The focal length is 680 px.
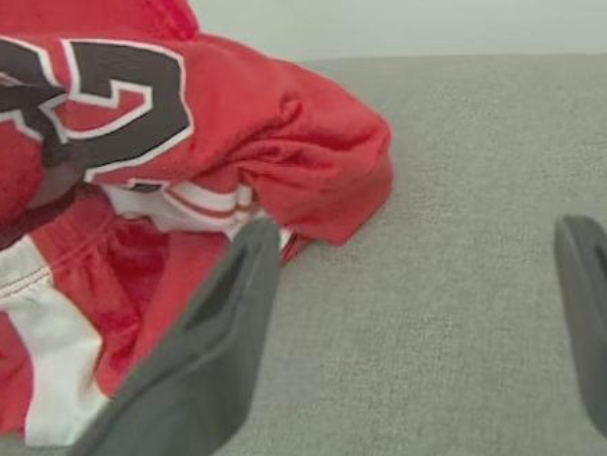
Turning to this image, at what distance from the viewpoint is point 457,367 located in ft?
0.782

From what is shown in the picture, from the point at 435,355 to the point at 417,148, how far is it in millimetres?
152

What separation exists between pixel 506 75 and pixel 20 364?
327 millimetres

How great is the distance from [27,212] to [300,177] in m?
0.106

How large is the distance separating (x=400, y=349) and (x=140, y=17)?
0.189m

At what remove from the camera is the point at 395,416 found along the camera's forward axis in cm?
23.1

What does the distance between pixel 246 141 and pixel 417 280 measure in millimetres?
89

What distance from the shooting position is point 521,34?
2.059ft

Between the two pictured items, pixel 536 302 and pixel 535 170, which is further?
pixel 535 170

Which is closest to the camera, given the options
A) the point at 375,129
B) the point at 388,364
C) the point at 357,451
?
the point at 357,451

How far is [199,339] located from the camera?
85 mm

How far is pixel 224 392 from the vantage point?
8.7 centimetres

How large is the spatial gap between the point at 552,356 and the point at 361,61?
347mm

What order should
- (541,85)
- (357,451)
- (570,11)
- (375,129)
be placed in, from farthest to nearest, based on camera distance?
1. (570,11)
2. (541,85)
3. (375,129)
4. (357,451)

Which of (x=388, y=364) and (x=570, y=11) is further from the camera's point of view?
(x=570, y=11)

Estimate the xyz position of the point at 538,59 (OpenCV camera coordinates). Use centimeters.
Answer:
(16.3, -11.8, 44.9)

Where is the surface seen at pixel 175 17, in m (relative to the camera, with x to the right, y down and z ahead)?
(-0.057, -0.096, 0.316)

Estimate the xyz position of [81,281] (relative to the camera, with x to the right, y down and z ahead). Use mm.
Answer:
(-82, 20, 267)

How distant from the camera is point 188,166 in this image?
255 millimetres

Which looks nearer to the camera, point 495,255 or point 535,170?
point 495,255

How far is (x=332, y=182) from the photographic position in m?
0.272

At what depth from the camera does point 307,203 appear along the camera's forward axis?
0.279 m

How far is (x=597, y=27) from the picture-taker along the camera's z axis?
0.602m
